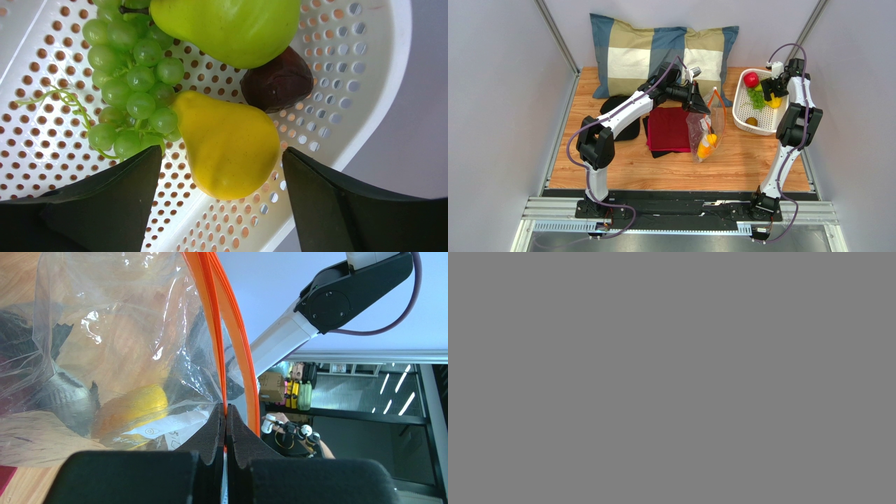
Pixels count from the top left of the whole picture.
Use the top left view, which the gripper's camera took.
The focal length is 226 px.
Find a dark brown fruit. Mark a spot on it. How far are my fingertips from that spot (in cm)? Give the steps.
Where the fingertips would meet: at (220, 151), depth ~ 14.9 cm
Dark brown fruit: at (276, 81), depth ~ 15.5 cm
Forward = object depth - fingertip depth = 15.5 - 14.9 = 0.6 cm
Right of the fingertips ~ 3.9 cm
Down from the fingertips ~ -4.7 cm
Distance = sqrt(forward**2 + right**2 + down**2) = sqrt(0.6**2 + 3.9**2 + (-4.7)**2) = 6.1 cm
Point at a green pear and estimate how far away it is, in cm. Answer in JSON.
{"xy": [231, 26], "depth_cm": 11.6}
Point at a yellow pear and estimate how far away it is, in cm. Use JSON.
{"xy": [229, 144], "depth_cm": 14.2}
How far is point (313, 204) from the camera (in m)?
0.099
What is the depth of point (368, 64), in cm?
13.3
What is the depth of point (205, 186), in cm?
14.5
